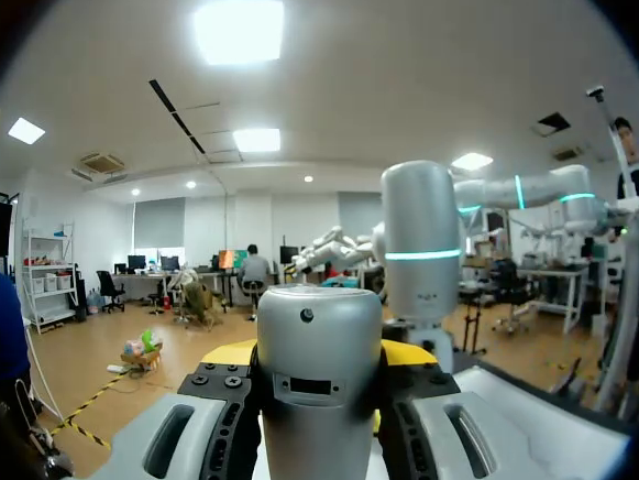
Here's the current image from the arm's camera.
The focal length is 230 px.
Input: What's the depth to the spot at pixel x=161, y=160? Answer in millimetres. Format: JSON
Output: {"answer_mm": 2927}
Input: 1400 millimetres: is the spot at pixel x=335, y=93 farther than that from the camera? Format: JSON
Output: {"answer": true}
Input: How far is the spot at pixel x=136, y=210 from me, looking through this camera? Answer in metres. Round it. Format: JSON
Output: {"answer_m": 4.43}
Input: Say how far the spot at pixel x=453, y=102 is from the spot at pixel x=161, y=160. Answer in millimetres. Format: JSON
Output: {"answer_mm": 4112}
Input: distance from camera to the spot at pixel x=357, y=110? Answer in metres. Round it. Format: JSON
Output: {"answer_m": 2.31}
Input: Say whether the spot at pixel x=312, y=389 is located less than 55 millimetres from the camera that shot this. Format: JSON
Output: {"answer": false}
